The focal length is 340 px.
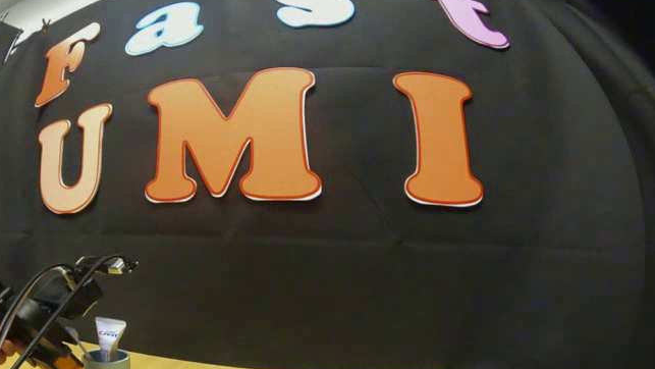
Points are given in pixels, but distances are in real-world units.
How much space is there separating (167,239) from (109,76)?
0.520 metres

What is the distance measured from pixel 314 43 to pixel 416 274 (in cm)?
53.8

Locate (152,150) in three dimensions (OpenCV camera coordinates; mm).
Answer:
(-354, -97, 611)

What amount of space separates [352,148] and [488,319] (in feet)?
1.440

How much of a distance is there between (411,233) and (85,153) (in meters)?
0.747

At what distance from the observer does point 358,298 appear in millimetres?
551

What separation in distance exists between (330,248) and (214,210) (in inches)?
9.06

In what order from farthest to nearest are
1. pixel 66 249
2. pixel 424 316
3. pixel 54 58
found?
pixel 54 58
pixel 66 249
pixel 424 316

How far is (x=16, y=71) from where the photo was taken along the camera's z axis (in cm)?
69.5

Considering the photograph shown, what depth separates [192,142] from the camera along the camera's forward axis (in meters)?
0.603

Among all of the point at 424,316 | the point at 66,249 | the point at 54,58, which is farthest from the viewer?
the point at 54,58

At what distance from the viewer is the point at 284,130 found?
1.940 ft

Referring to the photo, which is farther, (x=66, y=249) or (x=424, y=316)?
(x=66, y=249)

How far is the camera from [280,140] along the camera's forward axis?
58.9cm

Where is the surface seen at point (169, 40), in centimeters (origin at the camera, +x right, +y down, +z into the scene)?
(-33.7, -43.2, 67.1)

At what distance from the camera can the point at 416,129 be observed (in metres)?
0.577

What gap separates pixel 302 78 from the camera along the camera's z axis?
0.608 m

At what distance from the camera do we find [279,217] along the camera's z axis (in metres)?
0.573

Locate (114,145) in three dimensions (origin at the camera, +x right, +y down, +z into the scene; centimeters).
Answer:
(-46.3, -12.8, 62.3)

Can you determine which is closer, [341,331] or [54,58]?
[341,331]

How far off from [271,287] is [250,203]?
18.1cm

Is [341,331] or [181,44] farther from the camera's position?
[181,44]

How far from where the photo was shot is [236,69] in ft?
2.061
